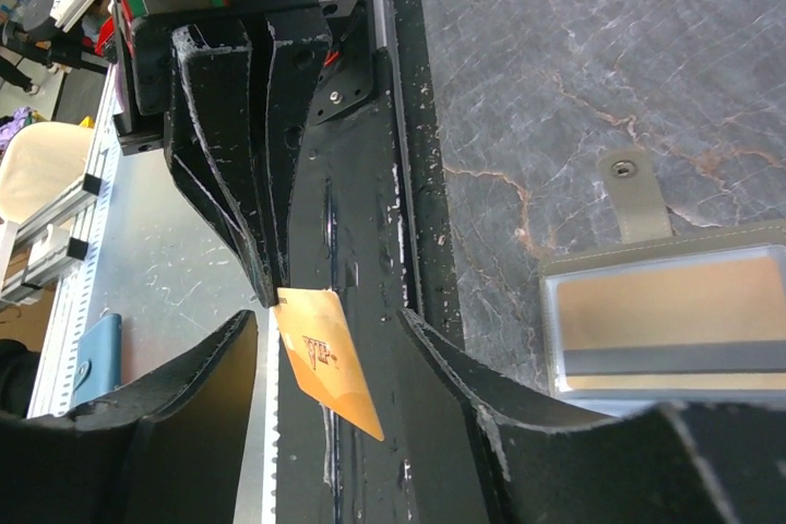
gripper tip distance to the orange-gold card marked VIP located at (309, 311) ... 1.5in
